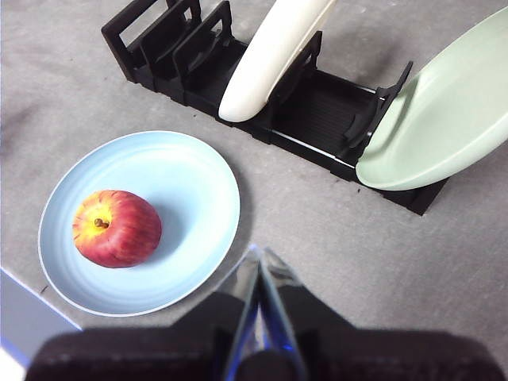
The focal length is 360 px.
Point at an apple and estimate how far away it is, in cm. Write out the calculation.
Pixel: (117, 228)
Edges: (114, 267), (119, 191)
Apparent span = √((119 − 114)² + (267 − 191)²) = 76 px
Physical span ≈ 6.6 cm
Depth = focal length × physical span ÷ apparent span = 360 × 6.6 ÷ 76 = 31.3 cm
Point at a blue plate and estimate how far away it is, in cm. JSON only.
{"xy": [171, 170], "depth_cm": 39.9}
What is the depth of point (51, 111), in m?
0.46
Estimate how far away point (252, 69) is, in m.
0.27
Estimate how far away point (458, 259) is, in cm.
33.4
